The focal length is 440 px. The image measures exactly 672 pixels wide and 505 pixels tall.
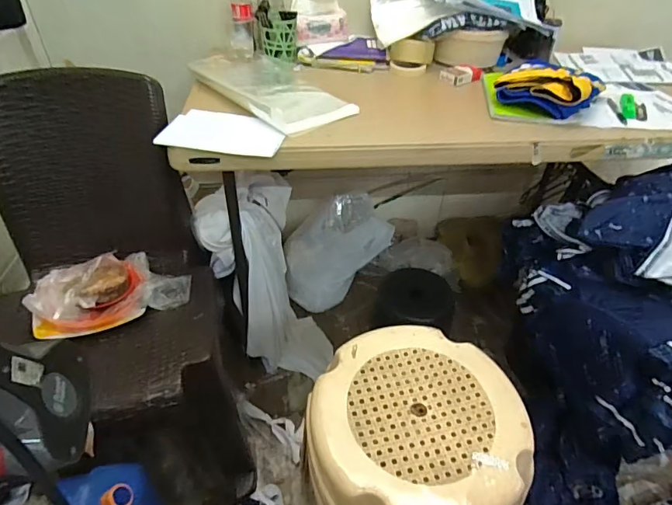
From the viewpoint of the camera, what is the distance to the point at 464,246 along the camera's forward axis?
1603 mm

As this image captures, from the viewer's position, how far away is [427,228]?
165.4 centimetres

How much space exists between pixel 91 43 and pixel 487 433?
1.303m

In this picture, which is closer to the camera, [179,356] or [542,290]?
[179,356]

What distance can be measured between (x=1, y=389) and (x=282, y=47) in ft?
3.234

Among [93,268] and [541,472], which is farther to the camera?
[541,472]

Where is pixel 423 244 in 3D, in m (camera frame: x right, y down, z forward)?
(0.303, -0.028, 1.508)

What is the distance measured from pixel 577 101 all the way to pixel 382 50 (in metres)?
0.499

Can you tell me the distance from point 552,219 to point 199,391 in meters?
0.860

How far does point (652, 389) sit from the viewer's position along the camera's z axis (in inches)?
30.63

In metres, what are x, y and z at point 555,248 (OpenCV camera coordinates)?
(0.498, -0.010, 0.985)

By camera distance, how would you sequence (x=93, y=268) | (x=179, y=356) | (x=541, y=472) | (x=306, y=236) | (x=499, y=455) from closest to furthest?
(x=499, y=455)
(x=179, y=356)
(x=93, y=268)
(x=541, y=472)
(x=306, y=236)

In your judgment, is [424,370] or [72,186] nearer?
[424,370]

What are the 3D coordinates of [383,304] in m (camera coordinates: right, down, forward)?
(0.151, 0.163, 1.377)

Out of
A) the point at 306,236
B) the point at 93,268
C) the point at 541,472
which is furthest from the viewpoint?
the point at 306,236

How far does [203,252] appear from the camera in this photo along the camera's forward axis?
1.041 m

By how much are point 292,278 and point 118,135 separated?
0.662 m

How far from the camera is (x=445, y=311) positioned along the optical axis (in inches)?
52.36

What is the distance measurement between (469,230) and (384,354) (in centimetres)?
99.4

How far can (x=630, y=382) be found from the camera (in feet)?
2.599

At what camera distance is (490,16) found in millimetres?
1035

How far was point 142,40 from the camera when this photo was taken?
3.794ft

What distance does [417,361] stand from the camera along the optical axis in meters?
0.707
